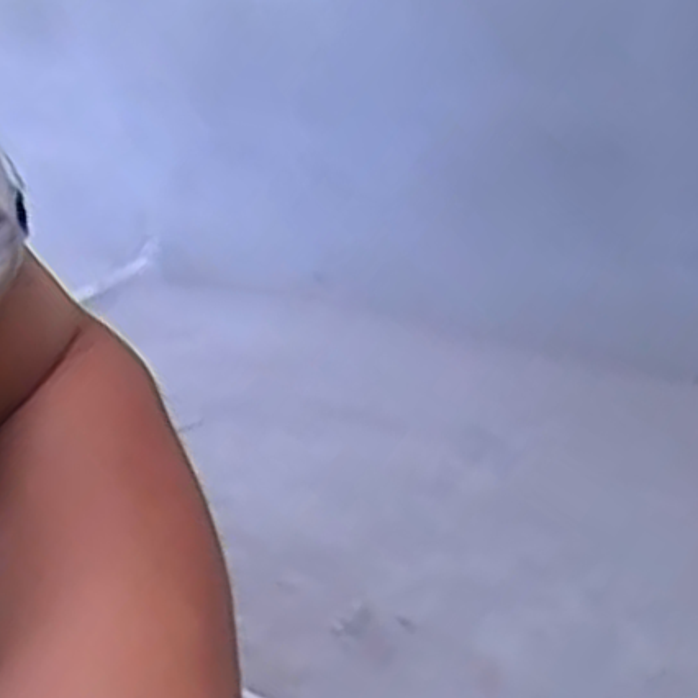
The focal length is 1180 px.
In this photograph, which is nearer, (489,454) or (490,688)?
(490,688)

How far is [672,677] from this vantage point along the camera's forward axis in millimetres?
782

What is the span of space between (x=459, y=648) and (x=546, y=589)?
86 millimetres

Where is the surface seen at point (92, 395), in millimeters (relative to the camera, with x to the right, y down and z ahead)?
(-79, 14, 363)

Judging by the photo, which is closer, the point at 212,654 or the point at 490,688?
the point at 212,654

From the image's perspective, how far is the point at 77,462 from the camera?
34.3cm

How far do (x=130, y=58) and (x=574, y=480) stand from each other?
0.84 meters

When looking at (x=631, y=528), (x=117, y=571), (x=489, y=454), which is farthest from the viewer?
(x=489, y=454)

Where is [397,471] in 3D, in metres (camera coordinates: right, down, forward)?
(0.047, 0.119, 1.141)

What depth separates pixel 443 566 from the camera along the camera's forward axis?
35.63 inches

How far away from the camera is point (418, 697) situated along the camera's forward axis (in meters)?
0.77

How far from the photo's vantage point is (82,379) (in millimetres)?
364

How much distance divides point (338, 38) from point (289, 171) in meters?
0.20

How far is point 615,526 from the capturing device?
3.171ft

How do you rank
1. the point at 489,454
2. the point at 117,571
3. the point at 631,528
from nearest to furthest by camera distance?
the point at 117,571 → the point at 631,528 → the point at 489,454

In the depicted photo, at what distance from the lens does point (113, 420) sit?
14.27 inches

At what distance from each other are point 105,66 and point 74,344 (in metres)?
1.27

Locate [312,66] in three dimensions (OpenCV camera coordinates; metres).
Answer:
(-0.044, -0.336, 1.419)

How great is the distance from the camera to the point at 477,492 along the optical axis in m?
1.03

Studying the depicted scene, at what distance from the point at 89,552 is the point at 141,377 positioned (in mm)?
75

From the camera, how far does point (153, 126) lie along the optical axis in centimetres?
157.9

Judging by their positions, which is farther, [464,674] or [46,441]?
[464,674]

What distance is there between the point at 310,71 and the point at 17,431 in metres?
1.12
